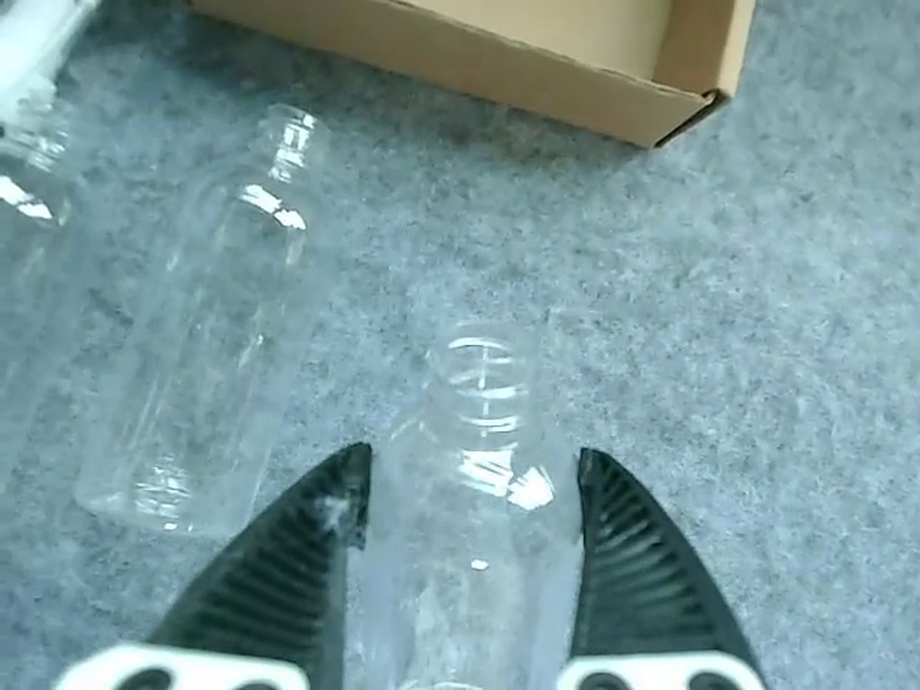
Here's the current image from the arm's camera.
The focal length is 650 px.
As the image shows it, is the bottle at (196, 394) left or right of the cardboard box at (515, 63)? Answer: Left.
The cardboard box at (515, 63) stays where it is. Does the bottle at (196, 394) need to move up or down in the image to get there? Answer: Up.
Does the bottle at (196, 394) measure over 7 cm across? Answer: No.
